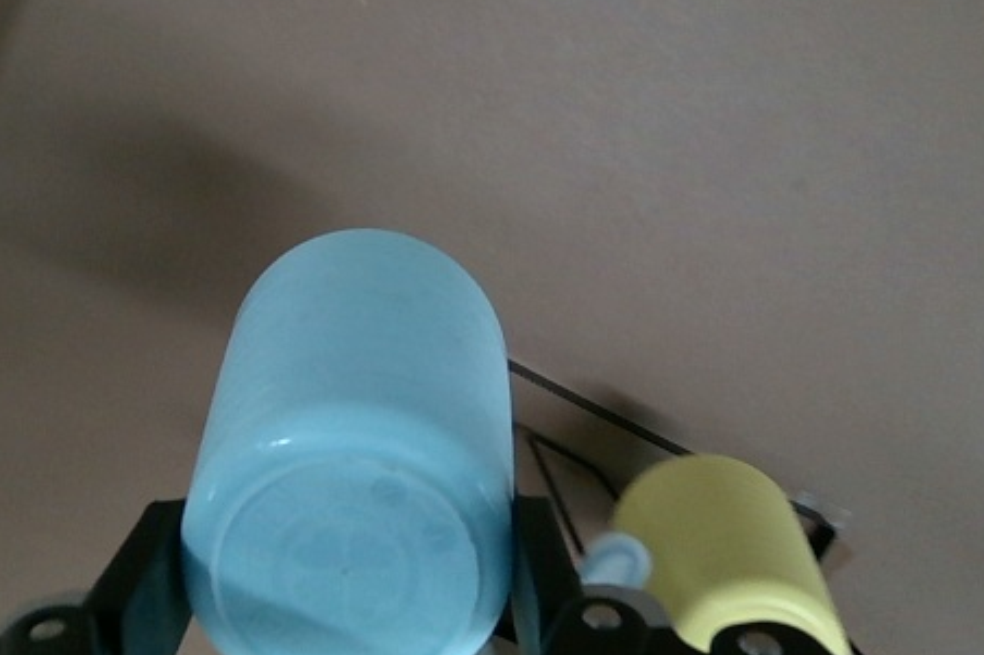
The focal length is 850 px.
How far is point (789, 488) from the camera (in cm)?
43.7
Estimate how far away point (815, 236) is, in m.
0.412
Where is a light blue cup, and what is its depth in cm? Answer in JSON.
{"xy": [347, 508], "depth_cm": 13.4}
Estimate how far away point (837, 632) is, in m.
0.281
